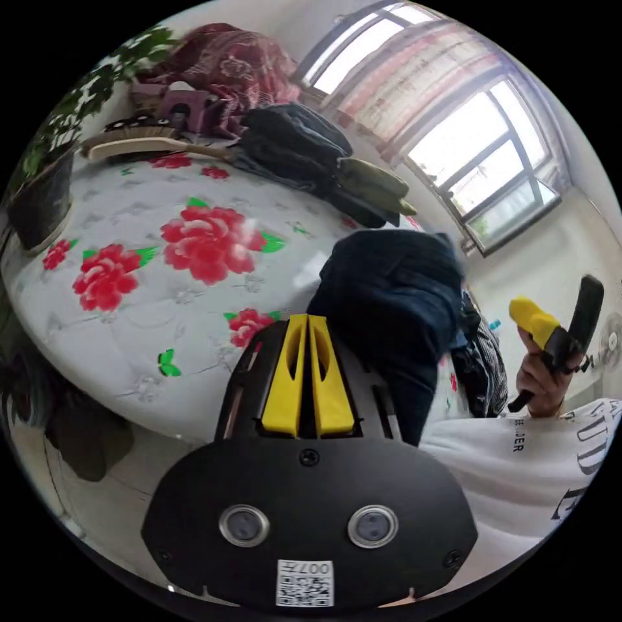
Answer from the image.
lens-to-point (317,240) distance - 49 cm
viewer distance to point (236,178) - 42 cm
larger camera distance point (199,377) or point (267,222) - point (267,222)
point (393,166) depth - 128 cm
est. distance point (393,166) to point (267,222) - 171 cm
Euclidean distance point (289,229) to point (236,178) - 25 cm
